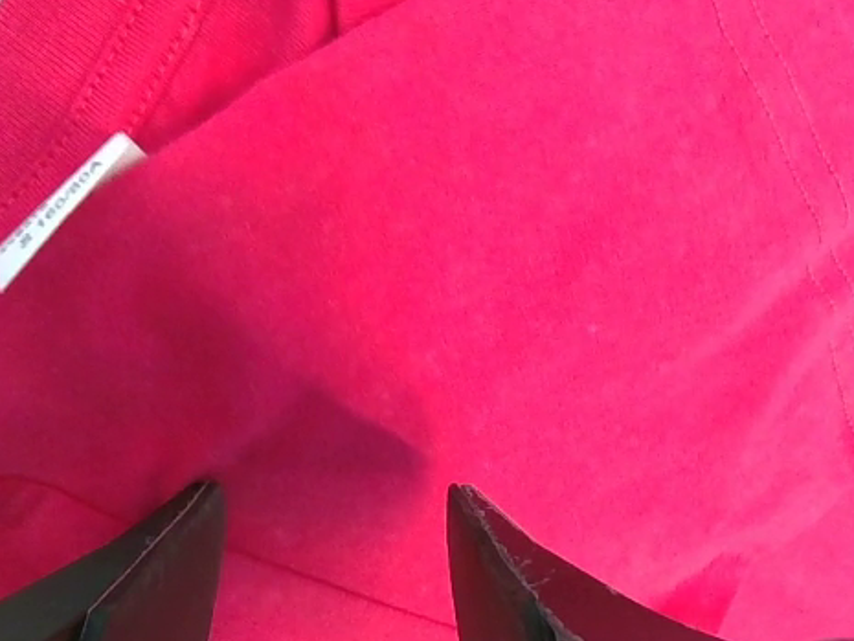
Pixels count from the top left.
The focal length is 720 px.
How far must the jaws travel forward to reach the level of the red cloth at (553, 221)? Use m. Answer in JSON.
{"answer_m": 0.044}

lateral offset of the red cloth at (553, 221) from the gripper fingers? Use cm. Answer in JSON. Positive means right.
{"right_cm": 4.7}

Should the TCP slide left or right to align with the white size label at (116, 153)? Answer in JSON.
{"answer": "left"}

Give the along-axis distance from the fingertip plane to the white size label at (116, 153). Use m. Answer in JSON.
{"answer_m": 0.029}

